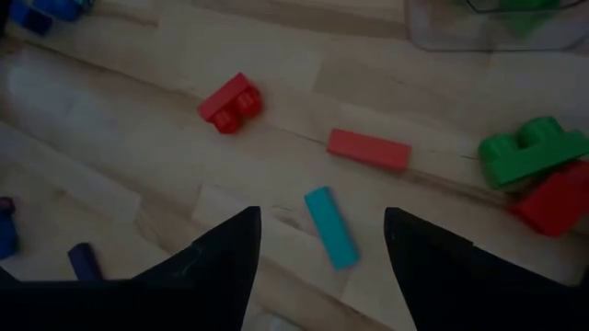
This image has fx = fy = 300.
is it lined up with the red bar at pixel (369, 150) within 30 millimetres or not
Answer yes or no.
no
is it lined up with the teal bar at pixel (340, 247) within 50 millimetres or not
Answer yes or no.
no
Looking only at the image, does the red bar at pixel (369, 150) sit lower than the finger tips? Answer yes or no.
No.
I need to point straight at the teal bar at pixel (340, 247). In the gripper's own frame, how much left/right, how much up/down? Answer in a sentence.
Move the gripper 30 millimetres right and 113 millimetres down.
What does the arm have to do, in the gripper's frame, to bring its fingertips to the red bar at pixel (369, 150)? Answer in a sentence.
The TCP reaches the red bar at pixel (369, 150) after a tool-frame translation of 57 millimetres right, 29 millimetres down and 174 millimetres forward.
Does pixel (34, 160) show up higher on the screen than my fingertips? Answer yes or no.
Yes.
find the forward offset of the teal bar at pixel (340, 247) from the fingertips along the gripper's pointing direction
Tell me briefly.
140 millimetres in the pointing direction.
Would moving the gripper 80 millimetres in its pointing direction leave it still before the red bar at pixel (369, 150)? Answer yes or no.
yes
